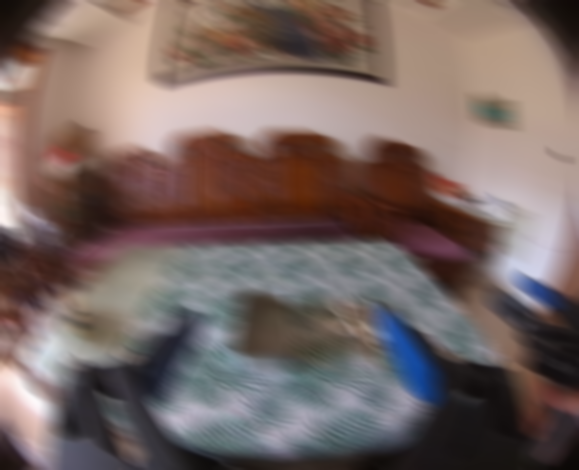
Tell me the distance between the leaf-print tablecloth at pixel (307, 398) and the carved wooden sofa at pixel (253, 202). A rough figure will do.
137 cm

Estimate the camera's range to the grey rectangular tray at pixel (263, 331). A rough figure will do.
51 cm

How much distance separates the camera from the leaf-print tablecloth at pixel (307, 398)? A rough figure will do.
34 cm

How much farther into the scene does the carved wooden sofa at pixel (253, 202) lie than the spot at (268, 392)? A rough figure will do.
119 cm

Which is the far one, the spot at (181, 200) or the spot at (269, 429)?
the spot at (181, 200)

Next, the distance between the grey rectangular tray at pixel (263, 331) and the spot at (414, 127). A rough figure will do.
189 cm

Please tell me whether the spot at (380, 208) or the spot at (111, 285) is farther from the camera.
the spot at (380, 208)

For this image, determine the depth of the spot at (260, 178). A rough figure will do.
152 cm

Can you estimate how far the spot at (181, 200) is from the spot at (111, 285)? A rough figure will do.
103 cm

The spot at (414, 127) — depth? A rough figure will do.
146 cm

